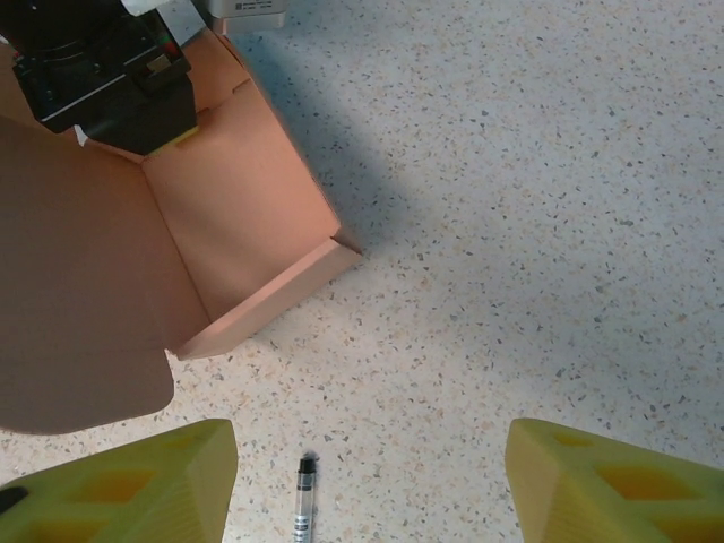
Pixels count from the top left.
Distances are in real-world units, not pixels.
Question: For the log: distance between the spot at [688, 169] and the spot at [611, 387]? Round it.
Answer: Measured point to point, the spot at [688, 169] and the spot at [611, 387] are 6 inches apart.

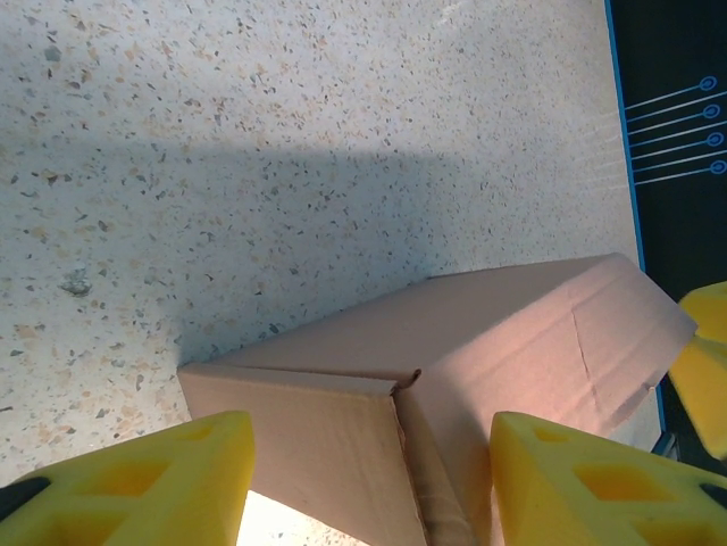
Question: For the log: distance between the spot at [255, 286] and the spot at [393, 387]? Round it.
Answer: Measured point to point, the spot at [255, 286] and the spot at [393, 387] are 4 inches apart.

